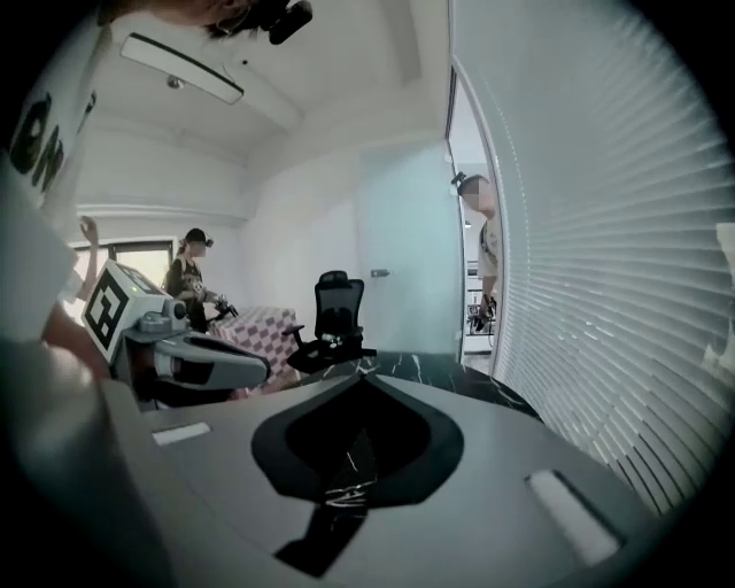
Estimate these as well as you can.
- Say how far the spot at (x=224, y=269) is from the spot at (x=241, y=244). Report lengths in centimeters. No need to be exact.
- 50cm
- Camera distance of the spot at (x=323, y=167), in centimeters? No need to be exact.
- 188cm
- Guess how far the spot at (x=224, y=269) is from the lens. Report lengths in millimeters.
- 2245mm
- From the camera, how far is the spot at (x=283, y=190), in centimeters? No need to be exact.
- 209cm
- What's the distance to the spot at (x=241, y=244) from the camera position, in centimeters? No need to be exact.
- 243cm
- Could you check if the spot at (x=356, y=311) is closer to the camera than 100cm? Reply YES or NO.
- NO
